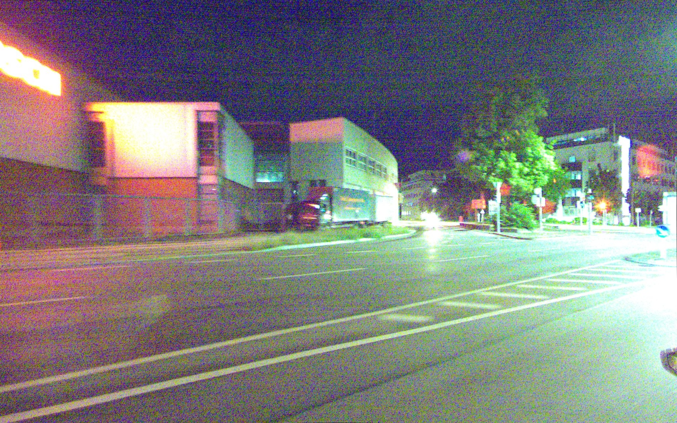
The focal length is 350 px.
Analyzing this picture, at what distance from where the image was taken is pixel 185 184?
86.3 ft

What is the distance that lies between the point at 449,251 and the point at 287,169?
29.0 metres

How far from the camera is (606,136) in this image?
7438cm

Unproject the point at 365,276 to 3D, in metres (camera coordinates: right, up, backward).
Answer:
(0.57, -1.41, -8.19)

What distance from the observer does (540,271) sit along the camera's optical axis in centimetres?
898

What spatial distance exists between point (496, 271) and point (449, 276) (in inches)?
70.1

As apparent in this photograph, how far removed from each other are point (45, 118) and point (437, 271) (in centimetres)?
2661

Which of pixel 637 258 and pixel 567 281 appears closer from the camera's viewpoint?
pixel 567 281

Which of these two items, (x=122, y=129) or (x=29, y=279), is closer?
(x=29, y=279)

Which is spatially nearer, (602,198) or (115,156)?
(115,156)

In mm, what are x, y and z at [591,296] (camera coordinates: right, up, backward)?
(4641, -1460, -6428)

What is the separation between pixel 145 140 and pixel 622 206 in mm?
90998

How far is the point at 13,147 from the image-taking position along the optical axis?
20.1 m

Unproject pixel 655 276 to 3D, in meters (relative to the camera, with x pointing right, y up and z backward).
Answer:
(7.73, -1.47, -8.53)

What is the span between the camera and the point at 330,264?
972cm

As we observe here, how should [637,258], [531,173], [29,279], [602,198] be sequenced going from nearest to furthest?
1. [29,279]
2. [637,258]
3. [531,173]
4. [602,198]

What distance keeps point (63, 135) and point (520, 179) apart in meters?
35.8

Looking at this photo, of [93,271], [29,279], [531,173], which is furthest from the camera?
[531,173]

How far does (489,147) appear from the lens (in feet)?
108

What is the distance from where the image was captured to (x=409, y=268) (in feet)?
30.5

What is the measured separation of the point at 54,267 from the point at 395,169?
6281 centimetres

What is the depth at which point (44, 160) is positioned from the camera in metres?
22.4

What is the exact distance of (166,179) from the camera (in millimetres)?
26179
